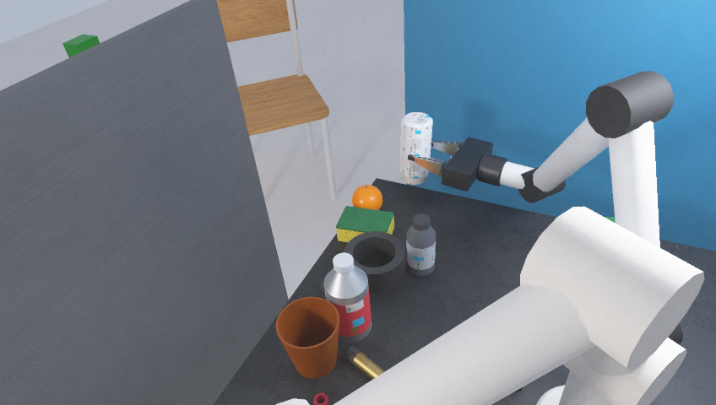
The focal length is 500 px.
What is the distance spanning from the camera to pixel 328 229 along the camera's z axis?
2.157 meters

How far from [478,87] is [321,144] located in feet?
5.380

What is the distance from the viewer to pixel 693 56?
3.004ft

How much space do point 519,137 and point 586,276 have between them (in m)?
0.842

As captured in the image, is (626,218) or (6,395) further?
(6,395)

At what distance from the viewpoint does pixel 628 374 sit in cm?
48.5

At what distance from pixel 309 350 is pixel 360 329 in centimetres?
12.1

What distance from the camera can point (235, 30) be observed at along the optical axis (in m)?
2.111

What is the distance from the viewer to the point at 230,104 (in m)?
1.162

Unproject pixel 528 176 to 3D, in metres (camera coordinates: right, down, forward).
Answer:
(0.309, -0.047, 0.905)

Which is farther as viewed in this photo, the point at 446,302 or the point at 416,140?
the point at 416,140

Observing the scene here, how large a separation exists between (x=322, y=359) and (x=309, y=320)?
0.075 metres

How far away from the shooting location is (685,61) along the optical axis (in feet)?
3.036

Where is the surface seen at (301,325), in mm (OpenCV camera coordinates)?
(-88, 189, 771)

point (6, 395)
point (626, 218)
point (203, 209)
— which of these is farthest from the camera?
point (203, 209)

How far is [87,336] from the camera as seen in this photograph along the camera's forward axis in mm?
935

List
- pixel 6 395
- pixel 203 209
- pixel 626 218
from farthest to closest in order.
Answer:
pixel 203 209 → pixel 6 395 → pixel 626 218

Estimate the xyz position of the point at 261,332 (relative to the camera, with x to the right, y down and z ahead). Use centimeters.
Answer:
(-29.5, 39.5, 152.7)

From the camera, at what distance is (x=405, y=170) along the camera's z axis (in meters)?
1.041

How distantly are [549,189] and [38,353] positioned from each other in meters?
0.921

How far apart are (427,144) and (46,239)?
69.8 centimetres

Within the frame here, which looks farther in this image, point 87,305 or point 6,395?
point 87,305

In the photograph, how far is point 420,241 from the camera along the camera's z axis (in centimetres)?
84.9
